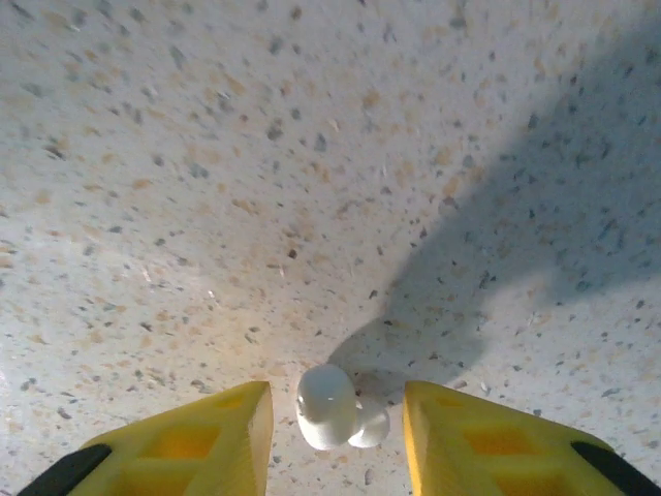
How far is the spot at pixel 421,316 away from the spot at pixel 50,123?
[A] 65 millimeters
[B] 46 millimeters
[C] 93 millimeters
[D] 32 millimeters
[C]
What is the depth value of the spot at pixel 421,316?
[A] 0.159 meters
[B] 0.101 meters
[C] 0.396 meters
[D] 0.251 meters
[B]
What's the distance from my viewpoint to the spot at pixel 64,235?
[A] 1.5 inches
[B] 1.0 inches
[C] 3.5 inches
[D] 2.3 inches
[C]
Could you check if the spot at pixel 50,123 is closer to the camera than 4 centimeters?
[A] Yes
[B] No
[B]
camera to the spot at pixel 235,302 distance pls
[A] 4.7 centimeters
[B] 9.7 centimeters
[B]
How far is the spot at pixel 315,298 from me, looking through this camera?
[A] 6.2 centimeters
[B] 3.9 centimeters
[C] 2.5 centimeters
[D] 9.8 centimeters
[D]
